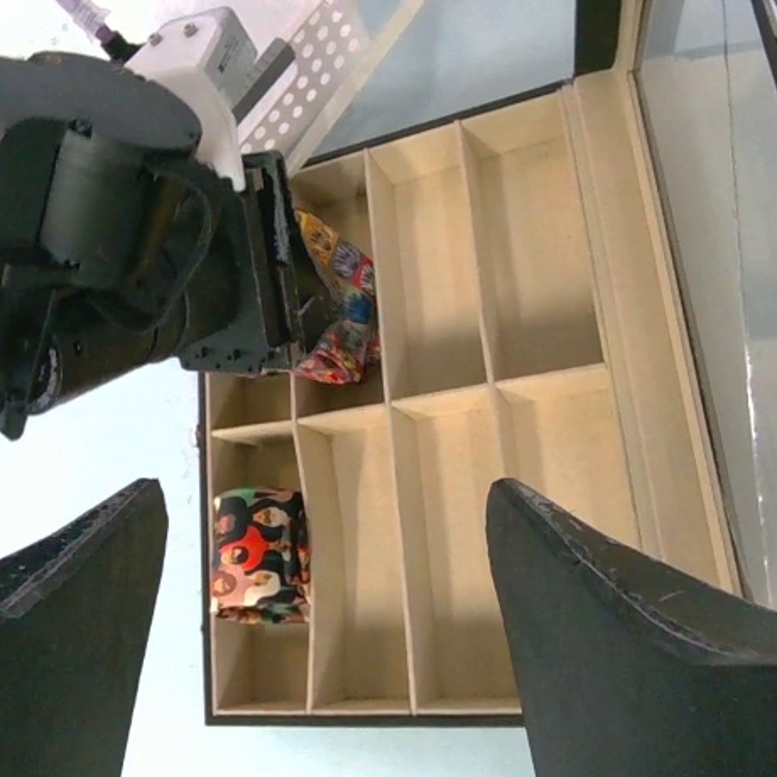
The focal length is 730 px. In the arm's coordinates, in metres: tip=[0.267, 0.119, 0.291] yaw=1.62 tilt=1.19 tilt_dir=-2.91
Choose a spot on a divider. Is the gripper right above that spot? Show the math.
Divider: at (347, 455)
Going straight down, the gripper lands at: (544, 560)
Offset right in the image ≈ -0.113 m
Offset up in the image ≈ 0.069 m
Image right, in the arm's axes = (cos(yaw), sin(yaw)) = (cos(1.62), sin(1.62)) = (-0.049, 0.999)
Image up, in the arm's axes = (-sin(yaw), cos(yaw)) = (-0.999, -0.049)
Move = offset right × image right + offset up × image up = -0.113 × (-0.049, 0.999) + 0.069 × (-0.999, -0.049) = (-0.063, -0.116) m
Goal = tip + move = (0.267, 0.119) + (-0.063, -0.116) = (0.204, 0.003) m
Length of the move = √((-0.063)² + (-0.116)²) = 0.132 m
Lined up (within 0.02 m)? 0.132 ≥ 0.02, so no
